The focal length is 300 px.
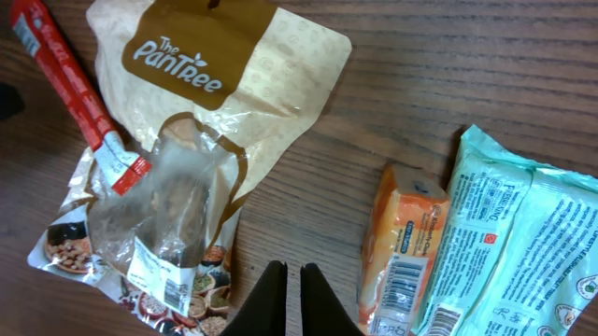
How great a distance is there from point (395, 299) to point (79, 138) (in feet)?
0.795

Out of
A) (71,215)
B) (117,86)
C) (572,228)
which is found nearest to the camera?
(572,228)

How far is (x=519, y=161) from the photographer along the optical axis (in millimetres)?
133

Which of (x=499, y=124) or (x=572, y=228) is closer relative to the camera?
(x=572, y=228)

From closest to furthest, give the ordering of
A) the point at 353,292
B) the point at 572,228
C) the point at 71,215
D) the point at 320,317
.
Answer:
1. the point at 320,317
2. the point at 572,228
3. the point at 353,292
4. the point at 71,215

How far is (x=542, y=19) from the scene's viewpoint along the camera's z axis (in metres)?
0.140

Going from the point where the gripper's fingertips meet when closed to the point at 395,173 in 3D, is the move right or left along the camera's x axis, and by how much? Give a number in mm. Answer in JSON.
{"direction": "right", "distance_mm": 50}

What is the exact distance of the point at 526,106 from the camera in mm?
149

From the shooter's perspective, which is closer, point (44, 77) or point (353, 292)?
point (353, 292)

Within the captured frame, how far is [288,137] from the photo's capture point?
16.7 centimetres

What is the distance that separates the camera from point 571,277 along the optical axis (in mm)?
133

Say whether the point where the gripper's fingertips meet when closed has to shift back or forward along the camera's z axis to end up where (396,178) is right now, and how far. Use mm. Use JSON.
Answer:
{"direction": "forward", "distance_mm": 44}

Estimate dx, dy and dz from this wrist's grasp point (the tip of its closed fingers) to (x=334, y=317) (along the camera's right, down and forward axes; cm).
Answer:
(0.8, -0.5, -3.4)

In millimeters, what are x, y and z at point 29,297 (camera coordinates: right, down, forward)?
(-255, 125, 287)

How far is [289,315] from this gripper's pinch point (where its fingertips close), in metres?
0.137

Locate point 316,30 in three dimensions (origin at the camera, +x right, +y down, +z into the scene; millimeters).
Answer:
(10, -69, 154)

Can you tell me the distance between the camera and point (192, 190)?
6.86 inches

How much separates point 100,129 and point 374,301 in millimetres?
191

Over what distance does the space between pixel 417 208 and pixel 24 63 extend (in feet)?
0.949

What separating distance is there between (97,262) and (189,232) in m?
0.087

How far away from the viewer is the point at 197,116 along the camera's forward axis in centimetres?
15.4

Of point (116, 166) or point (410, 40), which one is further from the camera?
point (116, 166)

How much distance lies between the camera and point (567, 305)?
0.446 feet

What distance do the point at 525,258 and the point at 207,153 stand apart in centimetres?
16.5

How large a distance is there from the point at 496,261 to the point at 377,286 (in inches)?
2.55

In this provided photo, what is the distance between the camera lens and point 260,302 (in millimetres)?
67

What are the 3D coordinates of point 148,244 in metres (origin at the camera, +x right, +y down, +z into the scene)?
(-0.089, 0.046, 0.181)
